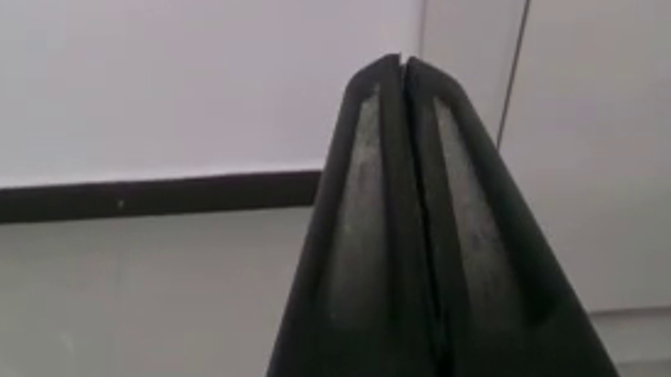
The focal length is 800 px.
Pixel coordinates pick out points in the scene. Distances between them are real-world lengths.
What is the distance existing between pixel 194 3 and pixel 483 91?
33.8 centimetres

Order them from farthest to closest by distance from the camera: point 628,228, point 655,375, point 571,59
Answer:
point 655,375 > point 628,228 > point 571,59

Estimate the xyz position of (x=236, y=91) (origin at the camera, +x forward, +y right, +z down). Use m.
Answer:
(0.825, -0.104, -0.101)

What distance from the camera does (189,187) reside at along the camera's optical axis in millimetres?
919

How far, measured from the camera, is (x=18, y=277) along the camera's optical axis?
0.905 metres

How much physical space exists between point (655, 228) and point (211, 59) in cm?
43.7

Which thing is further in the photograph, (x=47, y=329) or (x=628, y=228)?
(x=47, y=329)

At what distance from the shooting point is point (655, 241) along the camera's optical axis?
0.672 metres

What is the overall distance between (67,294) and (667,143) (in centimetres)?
64.2

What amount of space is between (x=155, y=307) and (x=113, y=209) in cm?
12.9

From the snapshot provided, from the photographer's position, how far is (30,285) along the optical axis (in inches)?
35.50

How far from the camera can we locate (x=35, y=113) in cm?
82.5

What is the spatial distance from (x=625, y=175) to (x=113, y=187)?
562 mm

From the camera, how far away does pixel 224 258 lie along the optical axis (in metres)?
0.922

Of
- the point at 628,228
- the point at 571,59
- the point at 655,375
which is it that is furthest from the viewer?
the point at 655,375

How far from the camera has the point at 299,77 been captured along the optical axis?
0.817 m

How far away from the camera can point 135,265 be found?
91.7 cm

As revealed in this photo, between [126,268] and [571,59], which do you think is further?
[126,268]

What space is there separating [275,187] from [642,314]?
42.6 cm

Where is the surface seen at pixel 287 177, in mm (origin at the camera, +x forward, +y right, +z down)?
(921, -56, -14)

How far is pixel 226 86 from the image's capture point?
0.818 meters

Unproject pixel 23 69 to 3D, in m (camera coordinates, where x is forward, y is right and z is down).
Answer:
(0.779, -0.308, -0.117)
